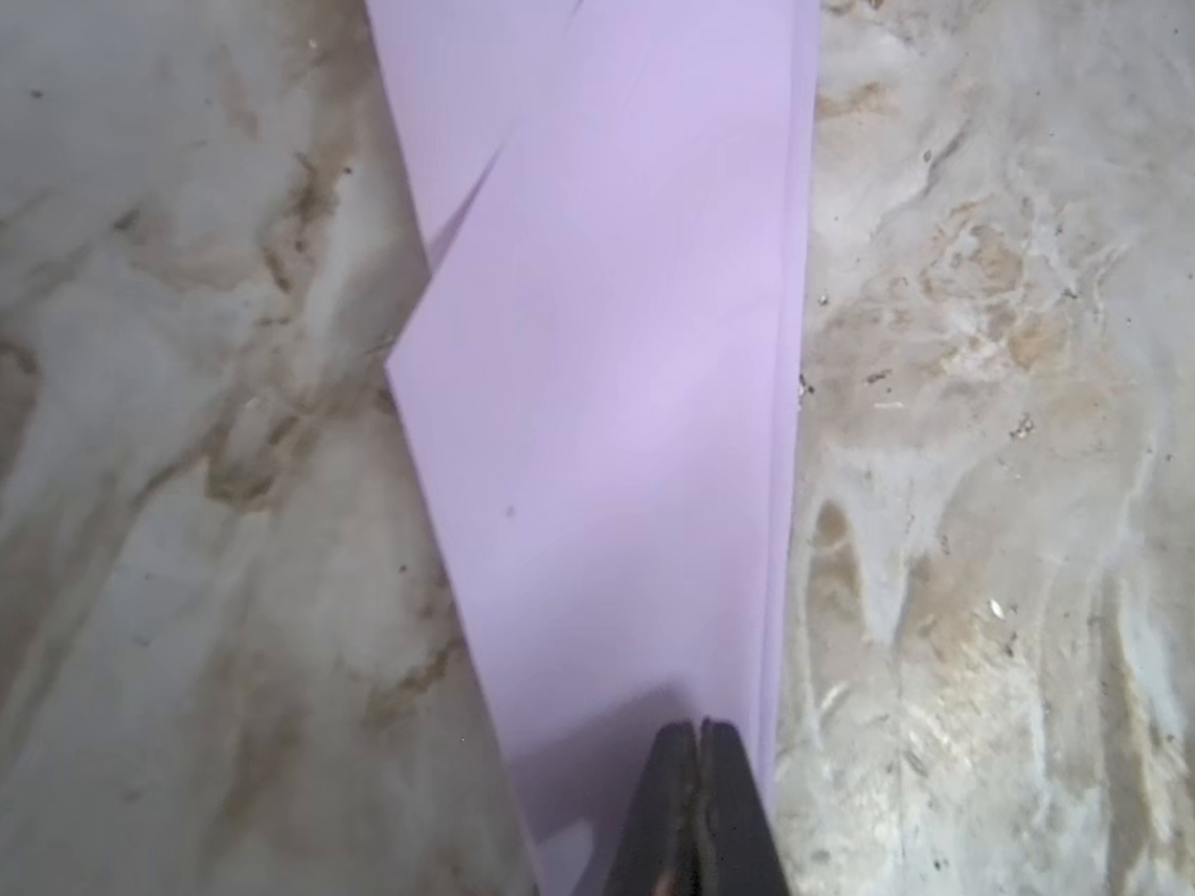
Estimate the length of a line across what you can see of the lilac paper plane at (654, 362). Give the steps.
Actual size ≈ 6.1 cm
Edges: (391, 390), (800, 348)
Size in pixels = √((800 - 391)² + (390 - 348)²) = 411 px
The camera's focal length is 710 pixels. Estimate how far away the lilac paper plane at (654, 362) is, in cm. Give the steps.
Depth = focal length × actual size / size in pixels = 710 × 6.1 / 411 = 10.5 cm
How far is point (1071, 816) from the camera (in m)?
0.109
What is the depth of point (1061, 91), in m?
0.134
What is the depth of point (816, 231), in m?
0.118
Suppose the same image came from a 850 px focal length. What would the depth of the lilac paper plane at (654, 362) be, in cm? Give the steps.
Depth = focal length × actual size / size in pixels = 850 × 6.1 / 411 = 12.6 cm
